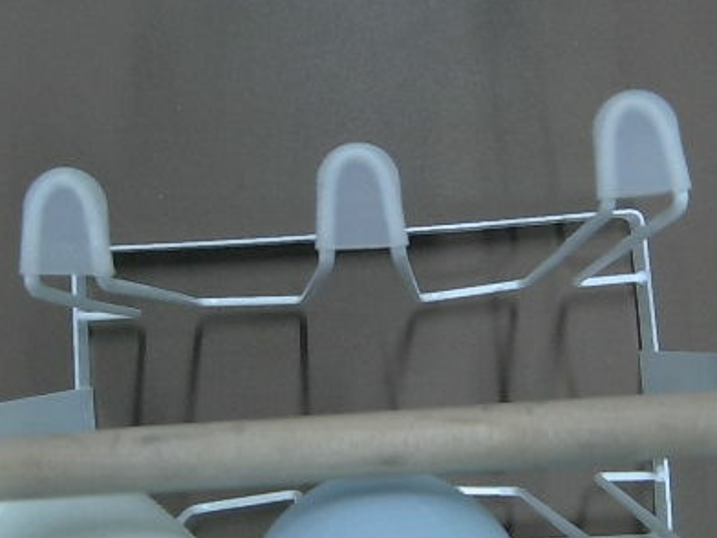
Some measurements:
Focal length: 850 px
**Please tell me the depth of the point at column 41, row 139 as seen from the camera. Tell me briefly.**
Looking through the camera, the point at column 41, row 139 is about 35.2 cm away.

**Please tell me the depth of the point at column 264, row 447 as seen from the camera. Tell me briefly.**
Looking through the camera, the point at column 264, row 447 is about 16.9 cm away.

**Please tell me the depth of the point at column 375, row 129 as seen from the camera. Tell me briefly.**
Looking through the camera, the point at column 375, row 129 is about 35.1 cm away.

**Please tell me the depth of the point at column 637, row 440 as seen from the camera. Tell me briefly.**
Looking through the camera, the point at column 637, row 440 is about 16.9 cm away.

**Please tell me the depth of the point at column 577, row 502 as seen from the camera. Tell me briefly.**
Looking through the camera, the point at column 577, row 502 is about 33.9 cm away.

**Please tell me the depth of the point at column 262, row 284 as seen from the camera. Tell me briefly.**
Looking through the camera, the point at column 262, row 284 is about 34.5 cm away.

